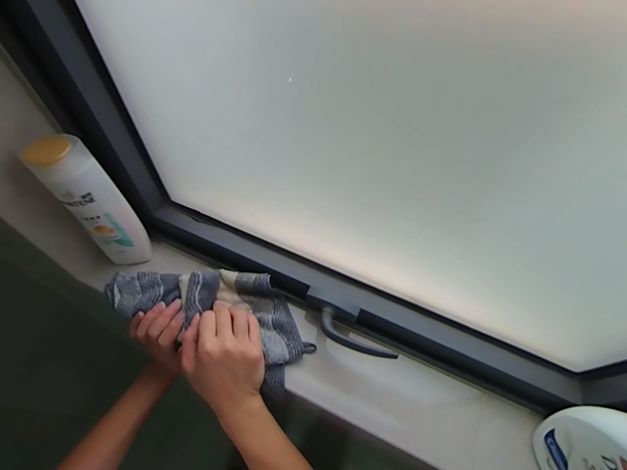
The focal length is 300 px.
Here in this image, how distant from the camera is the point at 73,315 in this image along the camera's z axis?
1.08m

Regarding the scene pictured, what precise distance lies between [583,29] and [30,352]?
62.64 inches

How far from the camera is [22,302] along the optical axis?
0.93m

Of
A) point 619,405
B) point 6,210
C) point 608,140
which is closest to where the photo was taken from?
point 619,405

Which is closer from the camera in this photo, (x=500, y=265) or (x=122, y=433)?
(x=122, y=433)

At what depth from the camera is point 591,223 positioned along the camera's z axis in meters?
0.41

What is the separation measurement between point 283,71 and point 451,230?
42.1 centimetres

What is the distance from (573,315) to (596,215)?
0.14 meters

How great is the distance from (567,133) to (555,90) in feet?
0.24

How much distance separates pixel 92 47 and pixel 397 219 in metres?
0.54

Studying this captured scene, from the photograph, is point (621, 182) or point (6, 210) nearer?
point (621, 182)

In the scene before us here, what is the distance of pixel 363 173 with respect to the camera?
639mm

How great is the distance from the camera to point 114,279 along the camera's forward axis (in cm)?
43.3

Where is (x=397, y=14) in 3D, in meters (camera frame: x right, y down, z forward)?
(0.142, -0.374, 0.508)

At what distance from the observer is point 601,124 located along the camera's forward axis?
0.43 meters

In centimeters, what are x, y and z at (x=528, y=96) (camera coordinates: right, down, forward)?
(35.1, -22.7, 49.0)

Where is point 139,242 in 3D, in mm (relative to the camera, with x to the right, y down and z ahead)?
(-258, 12, 446)

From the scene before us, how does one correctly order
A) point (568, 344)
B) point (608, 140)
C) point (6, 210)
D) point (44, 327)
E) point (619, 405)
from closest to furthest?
point (619, 405)
point (568, 344)
point (608, 140)
point (6, 210)
point (44, 327)

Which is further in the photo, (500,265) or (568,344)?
(500,265)

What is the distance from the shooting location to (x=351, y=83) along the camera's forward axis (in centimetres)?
57.0

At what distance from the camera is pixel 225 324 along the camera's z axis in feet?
1.26

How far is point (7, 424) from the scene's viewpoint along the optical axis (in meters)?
0.96

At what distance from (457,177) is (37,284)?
4.047 ft
